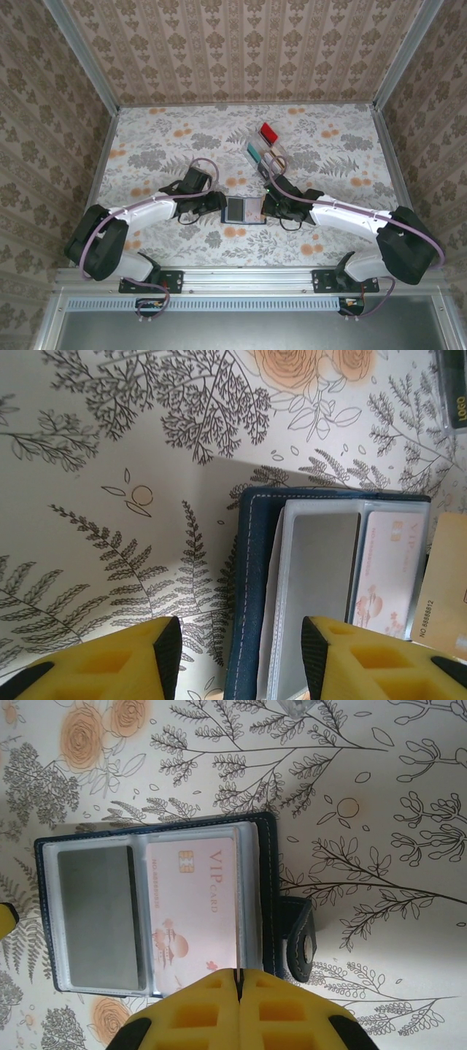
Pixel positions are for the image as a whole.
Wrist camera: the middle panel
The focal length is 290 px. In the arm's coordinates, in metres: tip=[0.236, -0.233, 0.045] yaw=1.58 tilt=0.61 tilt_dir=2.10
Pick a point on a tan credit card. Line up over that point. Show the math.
Tan credit card: pixel (446, 577)
Going straight down, the gripper lands at: (201, 596)
Error right in the image ≈ 0.148 m
Error up in the image ≈ -0.012 m (measured in the arm's xy plane; from this camera angle, the point appears above the landing spot)
Image right, in the arm's axes = (cos(yaw), sin(yaw)) = (cos(1.58), sin(1.58)) = (-0.009, 1.000)
Image up, in the arm's axes = (-sin(yaw), cos(yaw)) = (-1.000, -0.009)
Move = error right × image right + error up × image up = 0.148 × (-0.009, 1.000) + (-0.012) × (-1.000, -0.009) = (0.011, 0.148) m
Goal = tip + move = (0.236, -0.233) + (0.011, 0.148) = (0.247, -0.085) m
Length of the move = √(0.011² + 0.148²) = 0.148 m
Lined up to begin with (within 0.02 m)? 0.148 ≥ 0.02, so no
